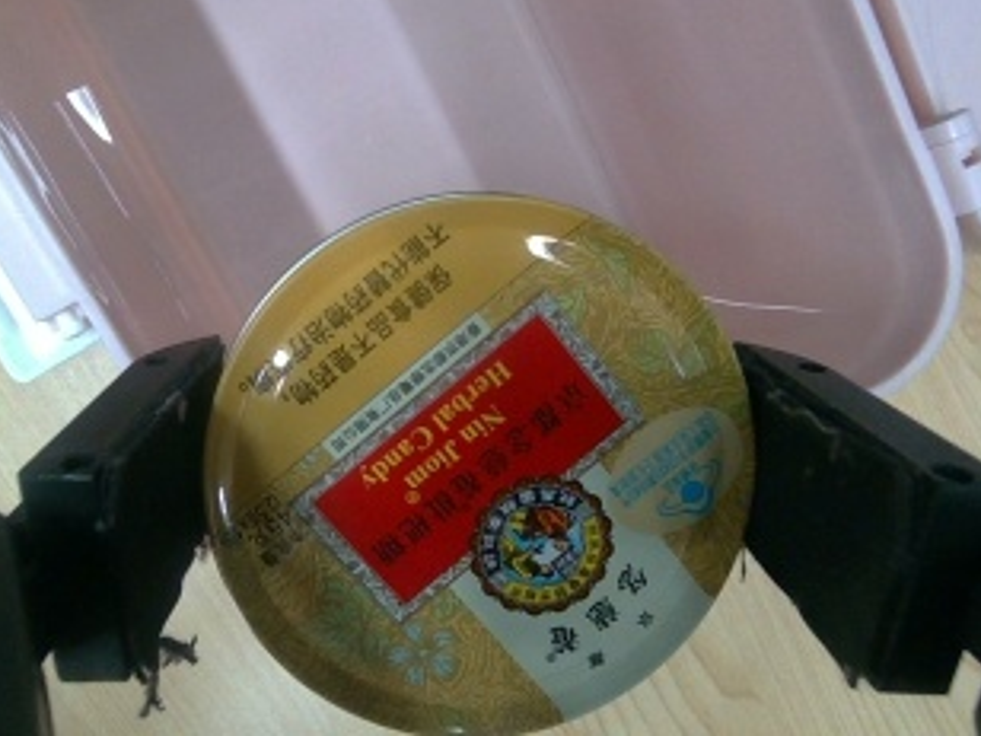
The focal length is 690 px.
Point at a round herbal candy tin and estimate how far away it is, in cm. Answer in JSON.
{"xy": [479, 473], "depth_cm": 8.3}
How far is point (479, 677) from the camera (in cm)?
8.6
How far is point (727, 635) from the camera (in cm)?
29.0
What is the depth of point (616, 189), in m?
0.251
